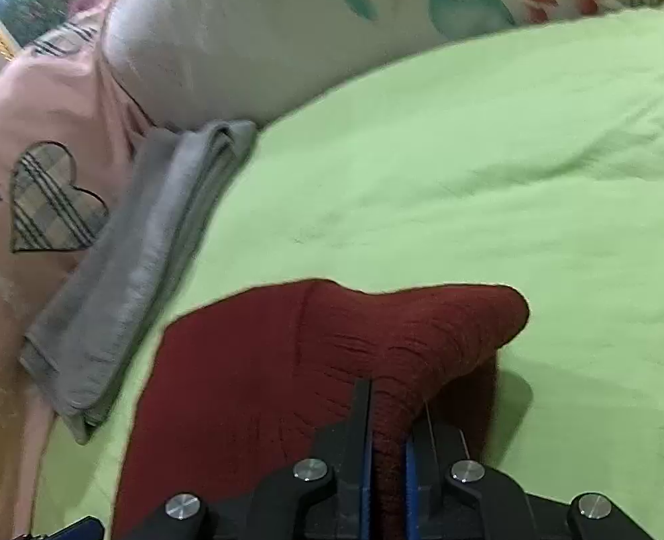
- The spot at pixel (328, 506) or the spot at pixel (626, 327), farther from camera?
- That's the spot at pixel (626, 327).
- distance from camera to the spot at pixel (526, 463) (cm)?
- Roughly 15.4 cm from the viewpoint.
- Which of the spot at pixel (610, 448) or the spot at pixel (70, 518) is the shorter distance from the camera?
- I'd say the spot at pixel (610, 448).
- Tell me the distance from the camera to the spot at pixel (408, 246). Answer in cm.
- About 28.3 cm from the camera.
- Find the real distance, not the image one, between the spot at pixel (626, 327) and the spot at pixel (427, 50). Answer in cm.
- Straight line: 36.4 cm.
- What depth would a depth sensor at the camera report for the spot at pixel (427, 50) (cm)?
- The camera is 40.2 cm from the spot at pixel (427, 50).
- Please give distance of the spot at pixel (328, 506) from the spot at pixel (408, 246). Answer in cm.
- Close to 22.9 cm.
